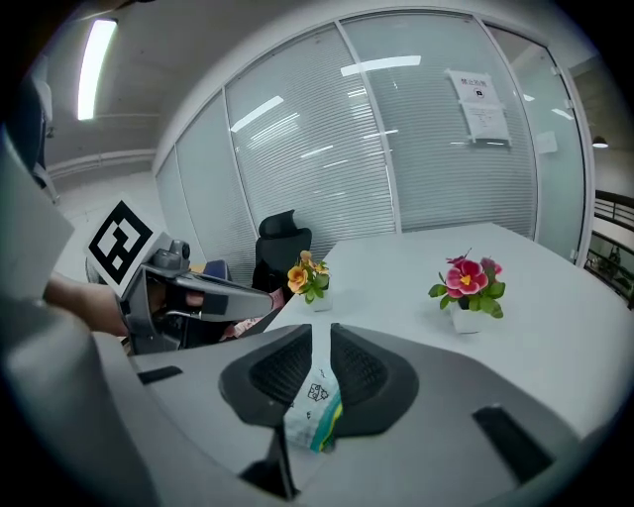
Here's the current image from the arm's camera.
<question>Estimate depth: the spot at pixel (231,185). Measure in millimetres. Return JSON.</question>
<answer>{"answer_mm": 1142}</answer>
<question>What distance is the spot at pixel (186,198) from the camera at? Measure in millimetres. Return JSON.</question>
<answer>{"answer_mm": 1428}</answer>
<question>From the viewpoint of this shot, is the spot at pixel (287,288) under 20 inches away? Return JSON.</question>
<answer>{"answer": false}</answer>
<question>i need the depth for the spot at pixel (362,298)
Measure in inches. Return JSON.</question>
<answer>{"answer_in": 15.2}</answer>
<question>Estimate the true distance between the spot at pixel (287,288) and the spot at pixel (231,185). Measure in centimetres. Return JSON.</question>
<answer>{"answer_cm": 104.0}</answer>
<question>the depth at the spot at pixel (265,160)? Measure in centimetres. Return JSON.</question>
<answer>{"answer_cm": 95.8}</answer>
